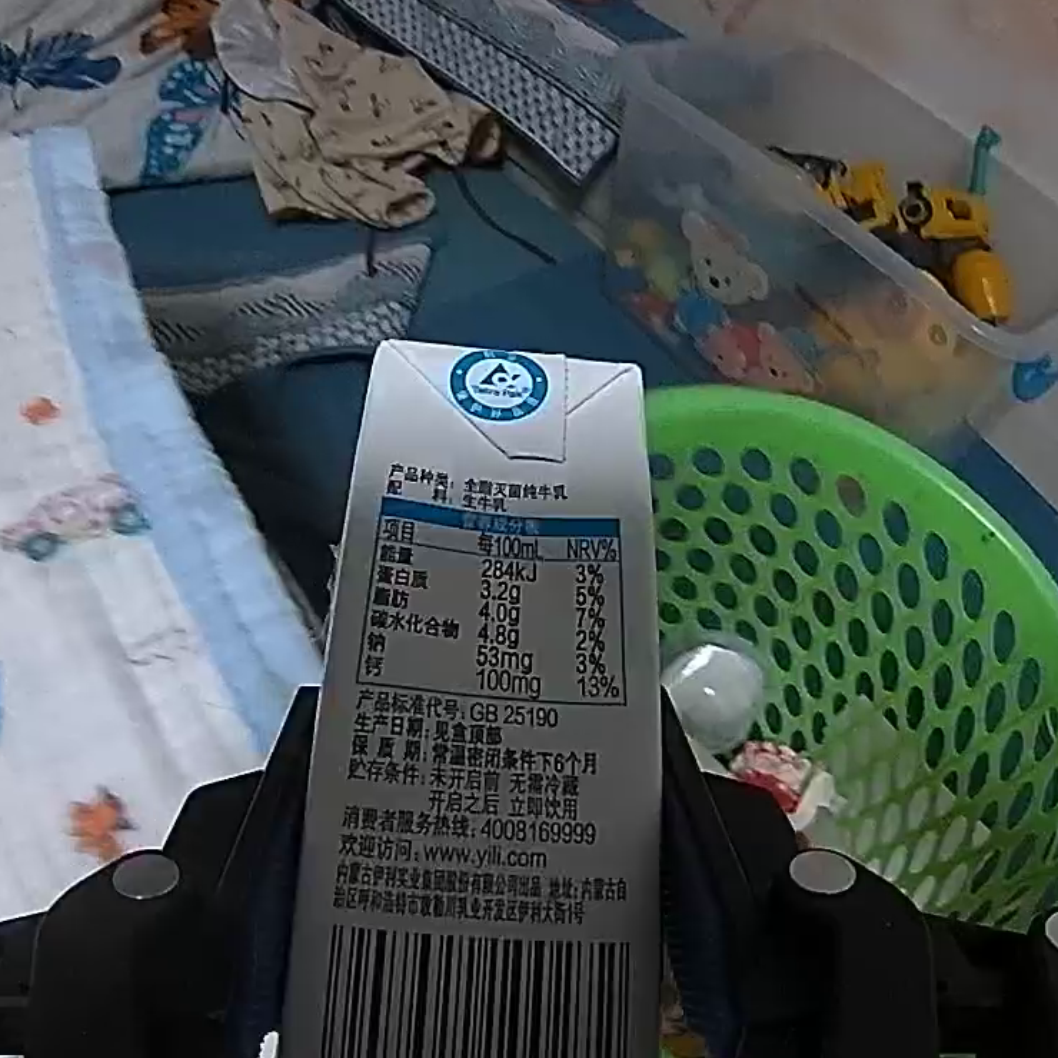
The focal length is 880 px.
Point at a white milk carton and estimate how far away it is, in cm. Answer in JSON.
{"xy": [472, 978], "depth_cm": 7.8}
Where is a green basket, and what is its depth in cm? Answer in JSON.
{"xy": [814, 539], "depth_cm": 36.3}
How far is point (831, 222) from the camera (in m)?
0.57
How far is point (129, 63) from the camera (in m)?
0.87
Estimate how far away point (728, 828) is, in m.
0.08
